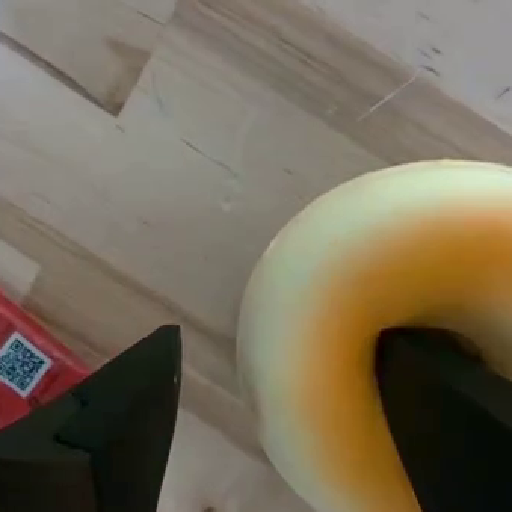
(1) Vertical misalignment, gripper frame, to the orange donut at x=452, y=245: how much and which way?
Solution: up: 27 mm
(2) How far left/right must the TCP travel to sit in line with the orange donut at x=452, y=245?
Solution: right: 28 mm
